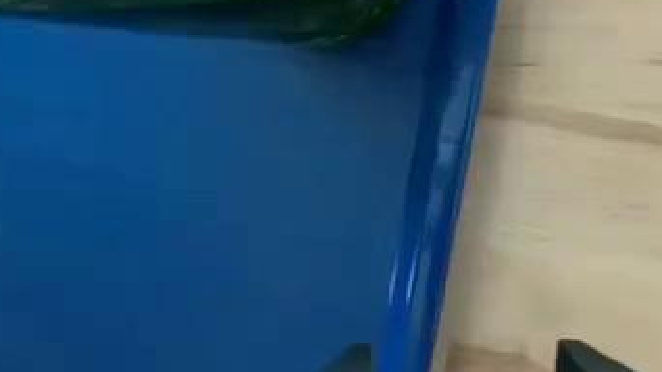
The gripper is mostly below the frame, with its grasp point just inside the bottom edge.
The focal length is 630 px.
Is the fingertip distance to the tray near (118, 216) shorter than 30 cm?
yes
